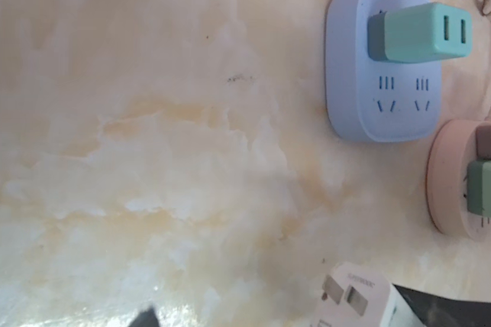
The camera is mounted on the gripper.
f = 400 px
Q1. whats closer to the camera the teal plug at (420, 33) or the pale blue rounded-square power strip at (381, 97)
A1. That's the teal plug.

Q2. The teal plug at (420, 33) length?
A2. I'd guess 5.9 cm.

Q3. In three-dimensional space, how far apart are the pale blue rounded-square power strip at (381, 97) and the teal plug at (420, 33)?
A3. 5.1 cm

